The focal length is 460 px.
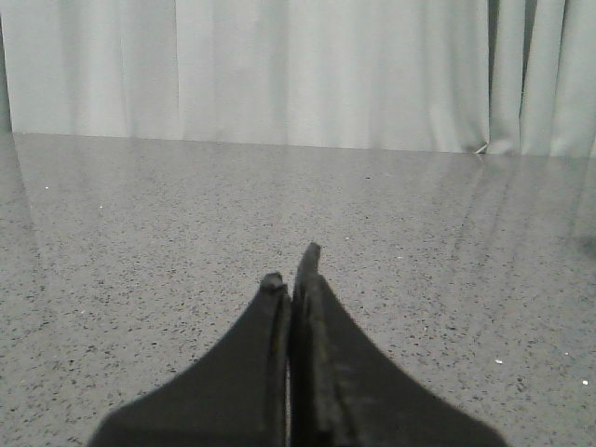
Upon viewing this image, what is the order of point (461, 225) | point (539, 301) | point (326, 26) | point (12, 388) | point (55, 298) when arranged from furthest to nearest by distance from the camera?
point (326, 26) > point (461, 225) > point (539, 301) > point (55, 298) > point (12, 388)

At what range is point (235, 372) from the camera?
0.072m

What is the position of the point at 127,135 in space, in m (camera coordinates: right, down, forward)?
(-0.295, -0.116, 0.788)

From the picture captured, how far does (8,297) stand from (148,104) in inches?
20.46

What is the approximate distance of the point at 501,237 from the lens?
1.423 ft

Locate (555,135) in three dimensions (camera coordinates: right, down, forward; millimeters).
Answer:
(435, -114, 780)

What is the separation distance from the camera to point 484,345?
275 mm

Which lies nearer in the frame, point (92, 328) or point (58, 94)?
point (92, 328)

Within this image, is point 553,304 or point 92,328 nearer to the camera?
point 92,328

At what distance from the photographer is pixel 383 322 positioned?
293 mm

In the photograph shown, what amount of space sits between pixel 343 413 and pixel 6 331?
276 mm

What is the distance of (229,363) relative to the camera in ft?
0.247

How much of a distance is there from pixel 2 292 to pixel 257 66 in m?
0.534

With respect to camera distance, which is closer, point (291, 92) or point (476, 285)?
point (476, 285)

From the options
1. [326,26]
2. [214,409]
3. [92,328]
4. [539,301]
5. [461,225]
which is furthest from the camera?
[326,26]

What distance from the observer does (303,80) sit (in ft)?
2.468

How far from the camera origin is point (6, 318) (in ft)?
0.925

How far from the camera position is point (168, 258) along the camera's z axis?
0.367m

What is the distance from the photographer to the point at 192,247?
0.389 meters

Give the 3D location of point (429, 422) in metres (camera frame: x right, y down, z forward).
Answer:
(0.017, 0.029, 0.060)

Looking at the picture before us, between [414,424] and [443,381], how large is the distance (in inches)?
8.10

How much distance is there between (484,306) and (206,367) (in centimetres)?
28.6

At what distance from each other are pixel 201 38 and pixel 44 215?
1.326ft
